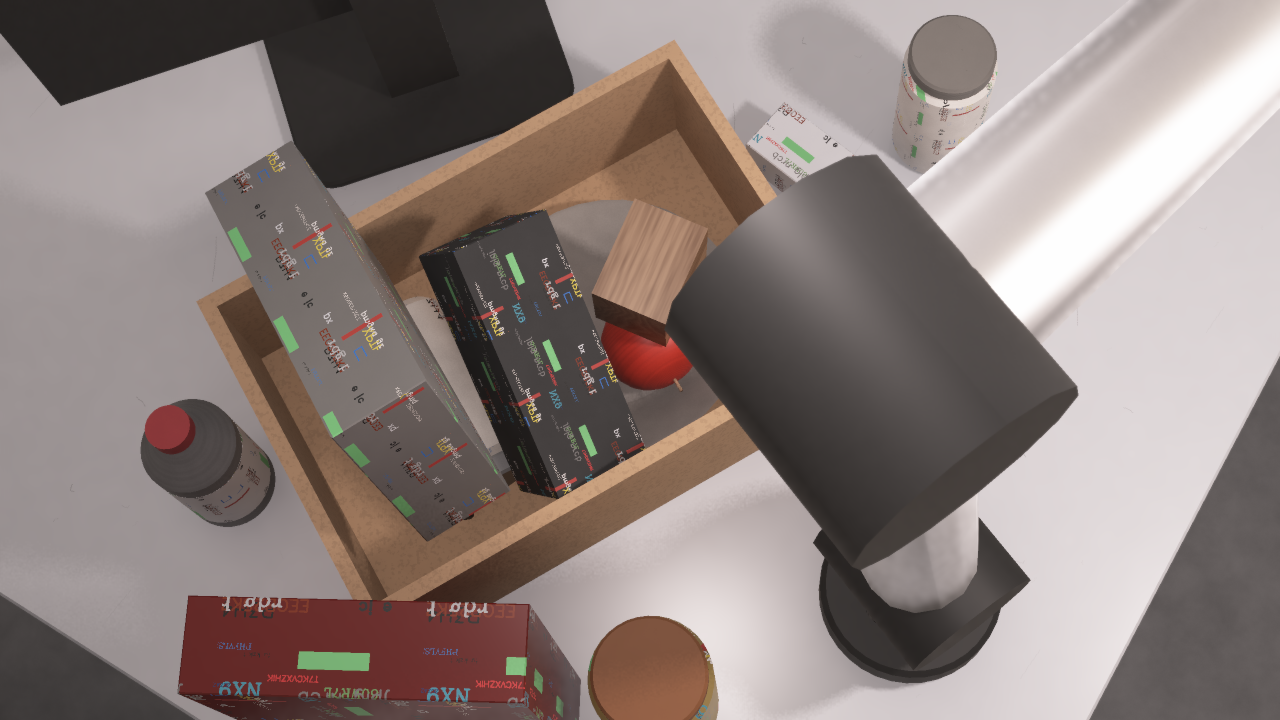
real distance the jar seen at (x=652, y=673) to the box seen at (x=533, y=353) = 0.22 m
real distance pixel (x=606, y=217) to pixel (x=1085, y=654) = 0.46 m
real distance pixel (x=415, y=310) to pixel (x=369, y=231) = 0.06 m
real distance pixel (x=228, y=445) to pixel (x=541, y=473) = 0.21 m
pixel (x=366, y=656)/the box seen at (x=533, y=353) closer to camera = pixel (x=366, y=656)
